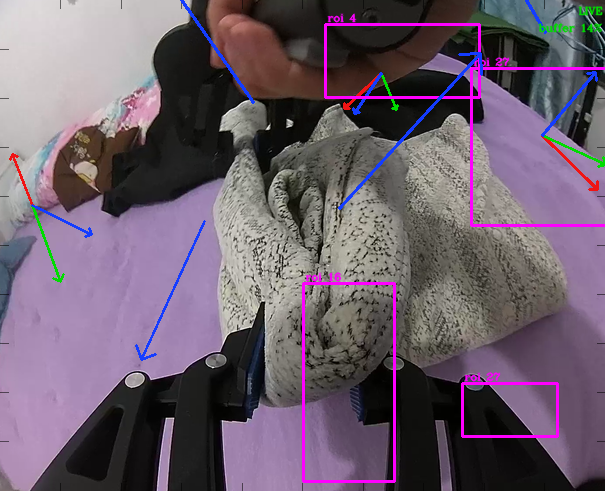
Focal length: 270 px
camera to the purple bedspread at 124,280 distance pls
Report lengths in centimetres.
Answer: Approximately 41.9 cm.
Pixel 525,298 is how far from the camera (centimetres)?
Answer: Approximately 18.5 cm.
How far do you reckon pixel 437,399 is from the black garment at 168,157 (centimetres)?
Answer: Approximately 65.4 cm.
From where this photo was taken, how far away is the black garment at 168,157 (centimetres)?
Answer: Approximately 55.4 cm.
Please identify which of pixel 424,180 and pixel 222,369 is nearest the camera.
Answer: Pixel 222,369.
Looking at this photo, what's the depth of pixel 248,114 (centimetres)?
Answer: Approximately 17.1 cm.
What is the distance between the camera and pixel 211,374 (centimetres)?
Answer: Approximately 7.2 cm.
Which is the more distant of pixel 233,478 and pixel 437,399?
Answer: Pixel 233,478.
